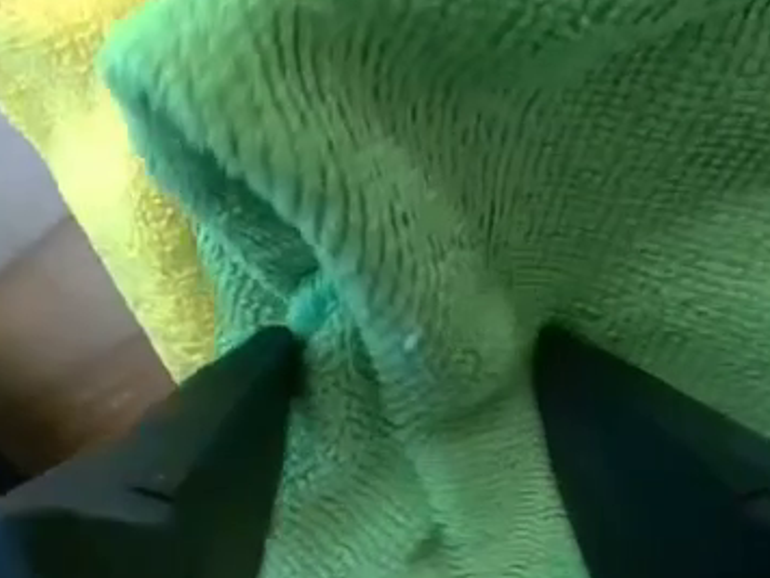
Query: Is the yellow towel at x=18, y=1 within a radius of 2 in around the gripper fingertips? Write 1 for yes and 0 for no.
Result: 0
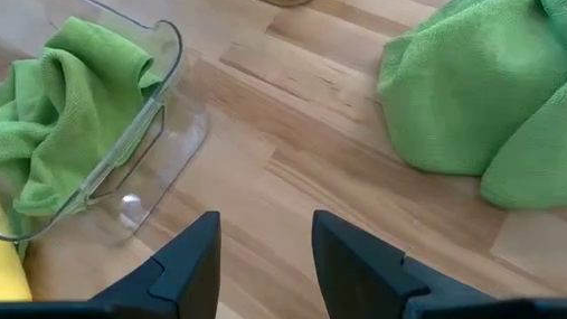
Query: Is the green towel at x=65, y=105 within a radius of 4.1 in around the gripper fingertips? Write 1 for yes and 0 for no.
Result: 0
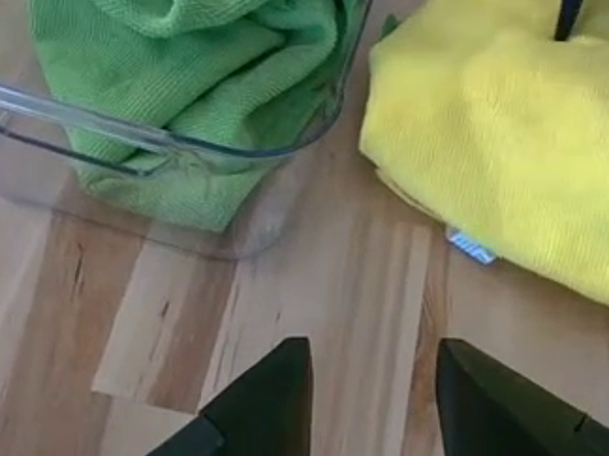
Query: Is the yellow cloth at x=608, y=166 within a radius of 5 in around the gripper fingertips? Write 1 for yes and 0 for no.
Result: 0
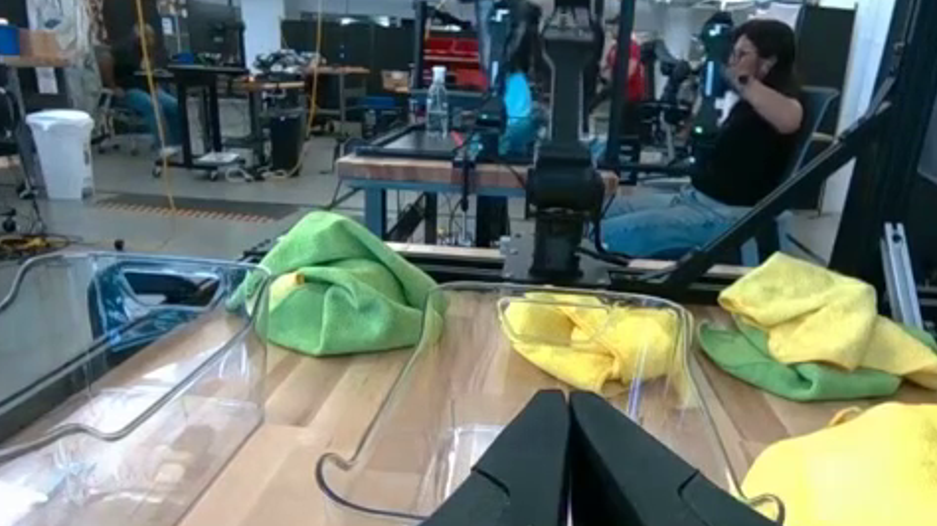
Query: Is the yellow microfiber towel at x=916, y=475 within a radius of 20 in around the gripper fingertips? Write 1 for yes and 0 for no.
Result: 1
